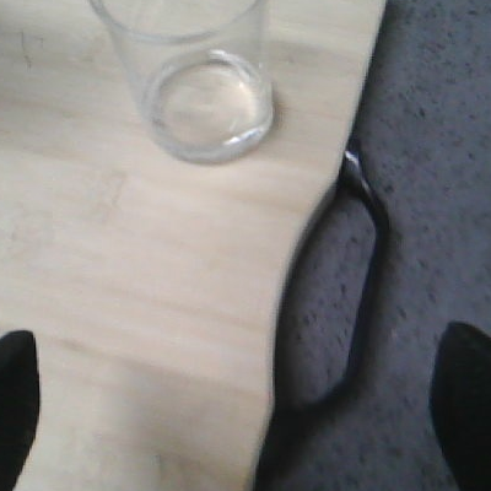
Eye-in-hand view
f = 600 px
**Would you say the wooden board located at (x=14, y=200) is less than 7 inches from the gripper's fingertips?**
yep

